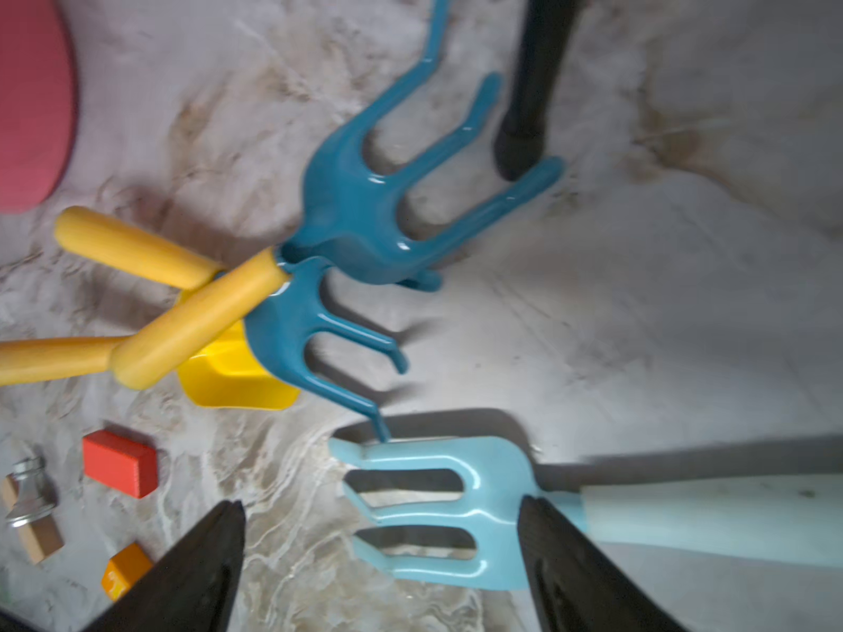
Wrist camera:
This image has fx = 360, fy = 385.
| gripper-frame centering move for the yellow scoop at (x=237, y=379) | Left by 8.7 centimetres and down by 3.5 centimetres |
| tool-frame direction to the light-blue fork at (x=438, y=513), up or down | Down |
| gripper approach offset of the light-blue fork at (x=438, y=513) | 4.4 centimetres |
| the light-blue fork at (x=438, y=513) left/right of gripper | Right |
